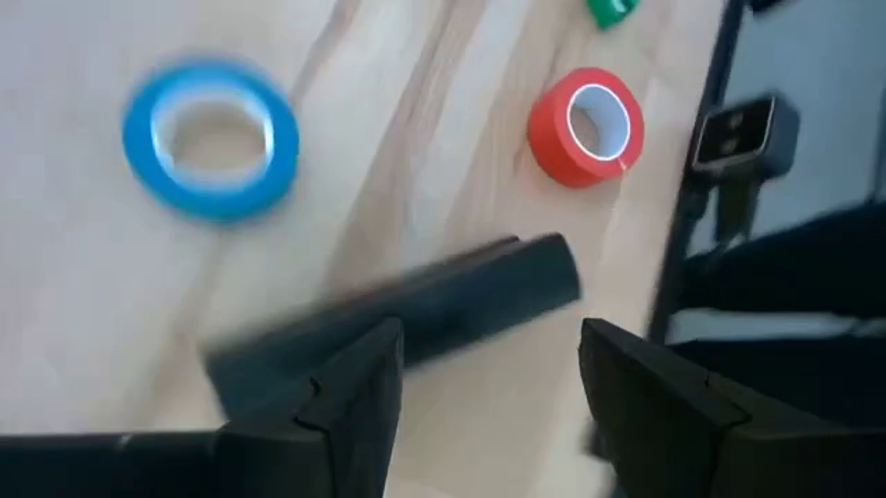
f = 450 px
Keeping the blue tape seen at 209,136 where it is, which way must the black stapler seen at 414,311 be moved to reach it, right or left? left
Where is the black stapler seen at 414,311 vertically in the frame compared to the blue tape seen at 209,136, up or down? down
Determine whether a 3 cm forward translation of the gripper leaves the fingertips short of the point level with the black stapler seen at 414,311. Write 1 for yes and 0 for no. 1
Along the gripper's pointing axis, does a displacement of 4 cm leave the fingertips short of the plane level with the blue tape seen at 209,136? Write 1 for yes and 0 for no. 1
